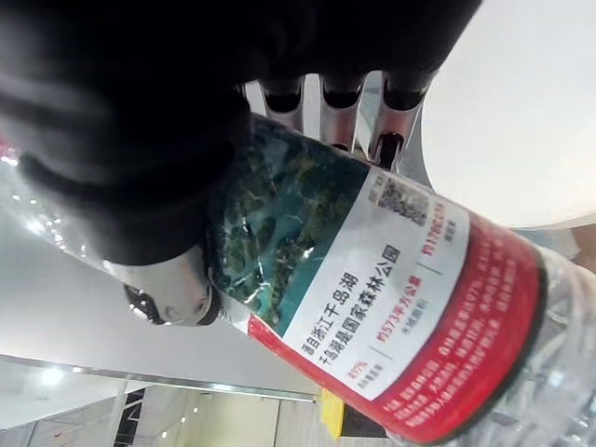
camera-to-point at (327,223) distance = 7.2 cm.
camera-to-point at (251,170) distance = 7.6 cm.
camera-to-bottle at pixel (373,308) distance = 7.0 cm.
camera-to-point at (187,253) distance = 6.8 cm.
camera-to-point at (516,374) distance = 6.5 cm.
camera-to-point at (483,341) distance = 6.6 cm.
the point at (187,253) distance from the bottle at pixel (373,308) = 4.7 cm.
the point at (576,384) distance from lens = 6.4 cm.
